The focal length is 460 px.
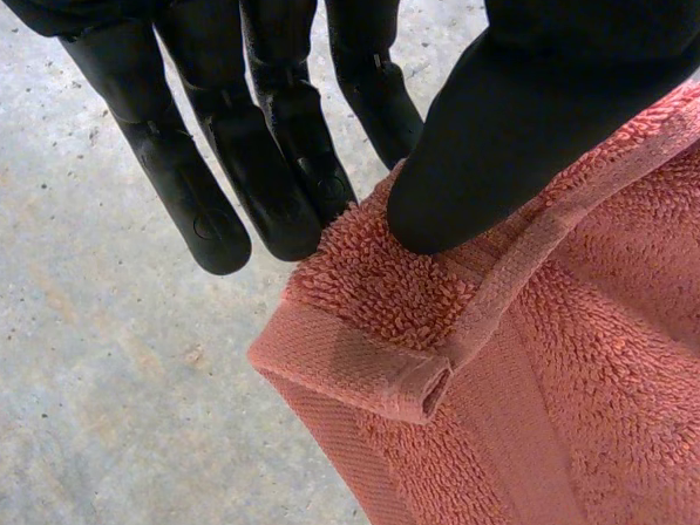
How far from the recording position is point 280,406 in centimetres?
64.4

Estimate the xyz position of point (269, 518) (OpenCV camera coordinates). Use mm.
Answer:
(-109, 344, 611)

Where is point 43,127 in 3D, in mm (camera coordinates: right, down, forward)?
(-460, -204, 681)

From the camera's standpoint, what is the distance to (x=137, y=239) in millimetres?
665

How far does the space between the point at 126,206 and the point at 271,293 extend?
0.821ft

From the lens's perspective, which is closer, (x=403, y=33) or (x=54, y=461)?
(x=54, y=461)

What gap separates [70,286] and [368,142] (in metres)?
0.495

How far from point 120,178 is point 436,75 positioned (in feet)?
1.787

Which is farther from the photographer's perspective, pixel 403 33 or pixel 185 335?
pixel 403 33

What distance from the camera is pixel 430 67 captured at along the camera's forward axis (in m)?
0.799

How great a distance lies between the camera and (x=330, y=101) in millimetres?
758

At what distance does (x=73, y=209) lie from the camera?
2.170 ft

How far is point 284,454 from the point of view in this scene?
63.1 cm

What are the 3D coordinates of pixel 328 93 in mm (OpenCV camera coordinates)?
(-35, -280, 760)

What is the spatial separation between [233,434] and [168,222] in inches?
12.59

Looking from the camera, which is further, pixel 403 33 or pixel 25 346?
pixel 403 33

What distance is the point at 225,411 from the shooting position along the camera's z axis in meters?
0.632

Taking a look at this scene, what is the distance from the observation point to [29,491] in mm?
578

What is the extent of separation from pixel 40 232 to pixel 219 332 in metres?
0.294

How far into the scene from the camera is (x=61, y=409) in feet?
1.980

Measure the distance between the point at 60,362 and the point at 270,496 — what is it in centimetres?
33.8
